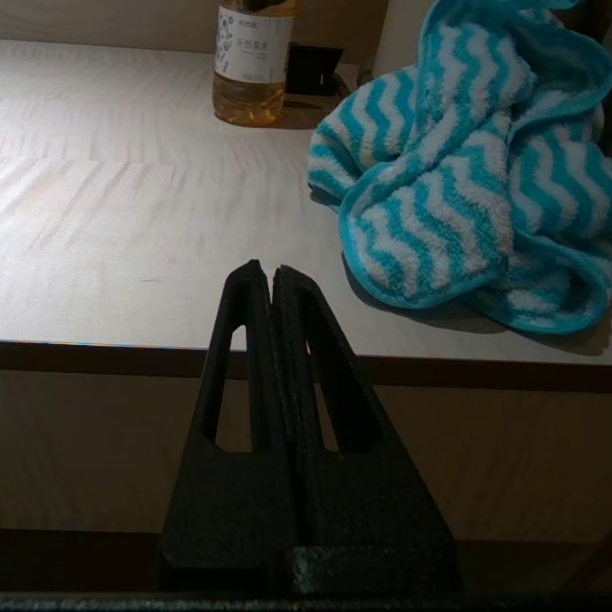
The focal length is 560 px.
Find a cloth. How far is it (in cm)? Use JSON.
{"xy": [492, 212], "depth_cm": 27.7}
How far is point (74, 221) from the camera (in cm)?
35.4
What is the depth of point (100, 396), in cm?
28.3
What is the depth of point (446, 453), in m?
0.314
